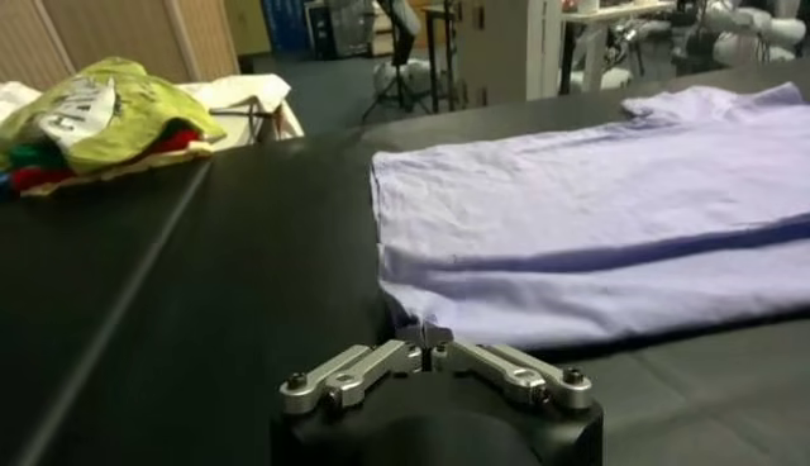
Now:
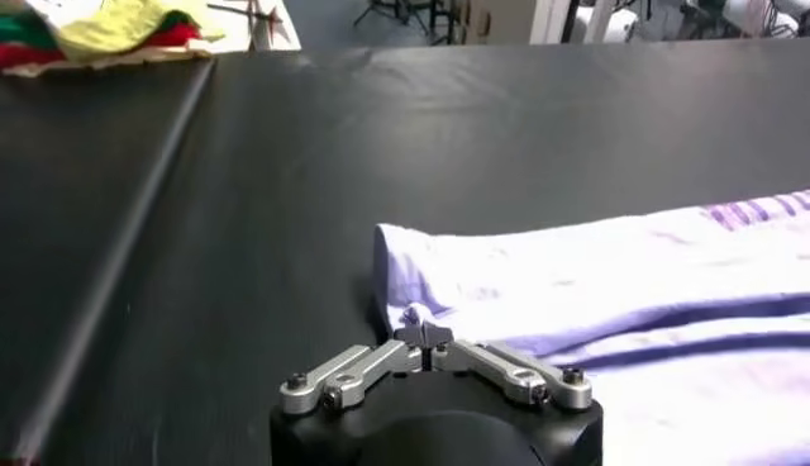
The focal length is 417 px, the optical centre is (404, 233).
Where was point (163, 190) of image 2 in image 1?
[148, 284]
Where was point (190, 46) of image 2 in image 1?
[190, 147]
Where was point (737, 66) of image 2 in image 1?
[735, 90]
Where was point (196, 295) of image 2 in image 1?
[167, 393]
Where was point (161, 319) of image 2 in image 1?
[124, 425]
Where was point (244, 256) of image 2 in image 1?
[223, 343]
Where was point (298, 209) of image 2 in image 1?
[283, 287]
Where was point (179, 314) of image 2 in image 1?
[144, 417]
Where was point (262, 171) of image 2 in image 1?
[250, 253]
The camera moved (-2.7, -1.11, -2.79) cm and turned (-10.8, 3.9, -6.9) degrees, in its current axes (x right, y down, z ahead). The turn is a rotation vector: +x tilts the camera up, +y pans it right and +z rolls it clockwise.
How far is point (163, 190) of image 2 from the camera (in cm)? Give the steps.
Same point in image 1: (148, 284)
Lens distortion: small
Without the rotation = (148, 284) rotated by (10.8, -3.9, 6.9) degrees = (107, 171)
Shift in x = 107 - 163 = -56 px
Pixels from centre = 107 - 404 = -297 px
Depth = (focal length * move right - pixels from centre * move ahead) / shift = (417 * (-2.7) - (-297) * (-2.79)) / (-56) = (-1125.9 - 828.63) / (-56) = -1954.53 / (-56) = 34.9 cm
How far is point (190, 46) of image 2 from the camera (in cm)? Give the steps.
Same point in image 1: (190, 147)
Lens distortion: small
Without the rotation = (190, 147) rotated by (10.8, -3.9, 6.9) degrees = (155, 25)
Shift in x = 155 - 190 = -35 px
Pixels from centre = 155 - 404 = -249 px
Depth = (focal length * move right - pixels from centre * move ahead) / shift = (417 * (-2.7) - (-249) * (-2.79)) / (-35) = (-1125.9 - 694.71) / (-35) = -1820.61 / (-35) = 52.0 cm
